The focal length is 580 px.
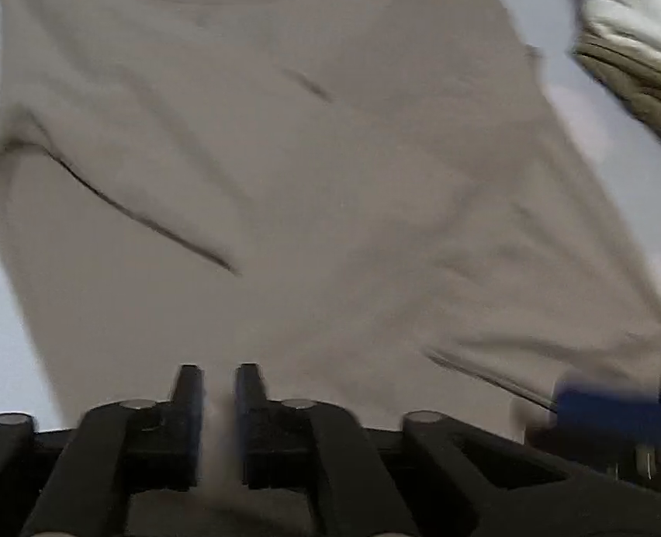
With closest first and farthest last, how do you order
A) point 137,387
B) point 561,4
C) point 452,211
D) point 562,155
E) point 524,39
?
point 137,387 → point 452,211 → point 562,155 → point 524,39 → point 561,4

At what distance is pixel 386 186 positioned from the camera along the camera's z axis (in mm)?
287

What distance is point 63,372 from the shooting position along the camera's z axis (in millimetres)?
187

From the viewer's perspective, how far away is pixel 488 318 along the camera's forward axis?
0.27 metres

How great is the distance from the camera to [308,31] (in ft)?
1.07

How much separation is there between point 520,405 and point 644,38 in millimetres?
389

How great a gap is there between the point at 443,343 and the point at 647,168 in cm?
30.9

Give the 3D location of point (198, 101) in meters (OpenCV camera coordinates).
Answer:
(-0.062, -0.080, 0.264)

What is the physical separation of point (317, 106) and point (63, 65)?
0.429 feet

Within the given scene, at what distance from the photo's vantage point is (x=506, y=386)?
261 mm

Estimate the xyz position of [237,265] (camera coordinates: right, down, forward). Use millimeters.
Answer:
(-37, -1, 231)

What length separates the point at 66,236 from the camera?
8.22 inches

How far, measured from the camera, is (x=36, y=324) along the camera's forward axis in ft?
0.62

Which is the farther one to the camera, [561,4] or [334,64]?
[561,4]

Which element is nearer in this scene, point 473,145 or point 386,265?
point 386,265

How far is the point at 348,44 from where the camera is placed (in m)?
0.33

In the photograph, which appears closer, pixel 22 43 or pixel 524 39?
pixel 22 43

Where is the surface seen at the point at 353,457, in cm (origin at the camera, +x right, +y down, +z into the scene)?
(0.4, 2.9, 8.6)

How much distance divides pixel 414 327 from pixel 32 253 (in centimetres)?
16.3

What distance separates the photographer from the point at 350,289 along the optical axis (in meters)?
0.25

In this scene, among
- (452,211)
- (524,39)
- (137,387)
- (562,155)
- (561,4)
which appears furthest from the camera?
(561,4)

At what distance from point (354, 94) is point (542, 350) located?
0.17 m

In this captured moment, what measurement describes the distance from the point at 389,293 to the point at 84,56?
0.599 ft
